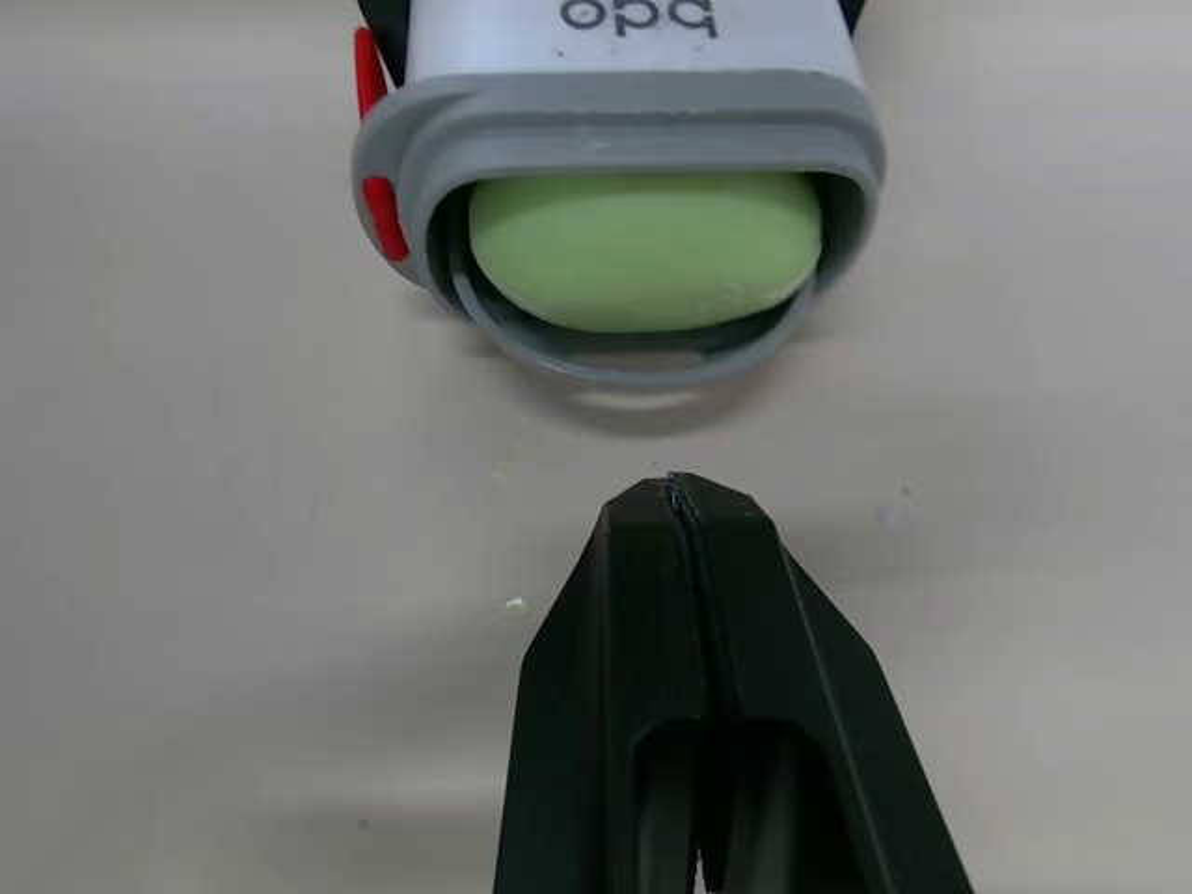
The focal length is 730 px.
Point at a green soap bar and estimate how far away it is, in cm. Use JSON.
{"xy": [598, 252], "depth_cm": 9.8}
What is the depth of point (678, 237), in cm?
9.6
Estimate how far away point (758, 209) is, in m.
0.095
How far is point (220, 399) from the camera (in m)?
0.127
